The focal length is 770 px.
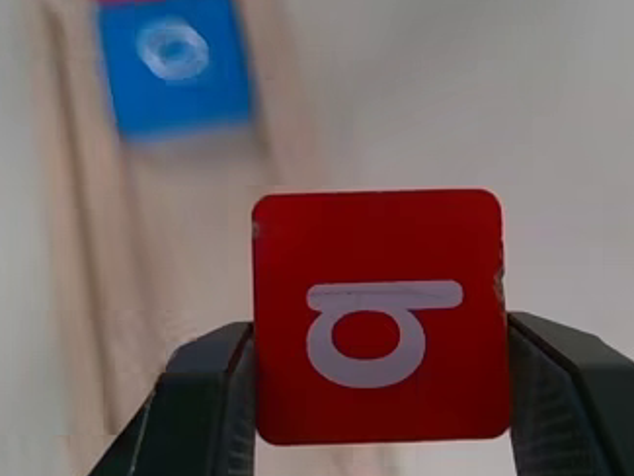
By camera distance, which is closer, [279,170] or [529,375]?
[529,375]

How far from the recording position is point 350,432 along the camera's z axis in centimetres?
9.5

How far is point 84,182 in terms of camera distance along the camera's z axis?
17.5 cm

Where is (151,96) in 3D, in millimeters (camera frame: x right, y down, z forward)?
(-37, -32, 177)

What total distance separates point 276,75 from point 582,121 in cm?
7.3

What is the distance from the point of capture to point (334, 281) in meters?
0.097

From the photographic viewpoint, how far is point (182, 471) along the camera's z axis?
0.066 m

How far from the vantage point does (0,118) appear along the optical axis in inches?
7.00

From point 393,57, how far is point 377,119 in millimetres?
17

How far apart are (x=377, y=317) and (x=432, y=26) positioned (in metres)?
0.111

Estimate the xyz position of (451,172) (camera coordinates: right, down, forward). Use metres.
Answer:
(0.031, -0.015, 0.177)

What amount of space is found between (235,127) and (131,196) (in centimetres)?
2.8

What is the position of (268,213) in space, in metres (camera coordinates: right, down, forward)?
(-0.006, -0.003, 0.100)

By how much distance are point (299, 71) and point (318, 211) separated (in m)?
0.090

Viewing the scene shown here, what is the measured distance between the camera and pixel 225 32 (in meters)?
0.181

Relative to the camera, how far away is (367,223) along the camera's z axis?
98 millimetres

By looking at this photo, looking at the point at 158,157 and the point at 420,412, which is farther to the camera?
the point at 158,157

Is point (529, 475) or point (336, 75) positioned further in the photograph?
point (336, 75)

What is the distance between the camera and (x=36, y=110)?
179 millimetres

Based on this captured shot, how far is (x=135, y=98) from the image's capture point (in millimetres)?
176

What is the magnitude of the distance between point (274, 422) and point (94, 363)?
8.1cm
